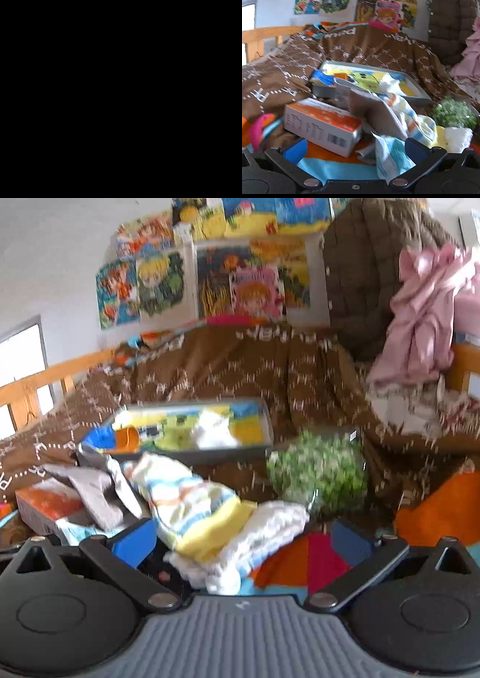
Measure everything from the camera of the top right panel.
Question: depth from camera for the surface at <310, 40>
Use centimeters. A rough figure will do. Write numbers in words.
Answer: eighty-two centimetres

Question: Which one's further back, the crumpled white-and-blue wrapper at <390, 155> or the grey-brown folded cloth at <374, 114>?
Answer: the grey-brown folded cloth

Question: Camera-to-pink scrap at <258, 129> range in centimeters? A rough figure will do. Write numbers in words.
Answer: nineteen centimetres

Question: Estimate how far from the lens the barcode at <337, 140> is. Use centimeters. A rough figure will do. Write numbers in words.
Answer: twenty-two centimetres

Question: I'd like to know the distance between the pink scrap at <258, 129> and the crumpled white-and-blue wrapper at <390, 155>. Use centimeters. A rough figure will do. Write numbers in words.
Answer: twenty centimetres

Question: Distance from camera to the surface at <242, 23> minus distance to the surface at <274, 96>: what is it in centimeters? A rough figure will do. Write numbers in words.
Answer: eighty-six centimetres

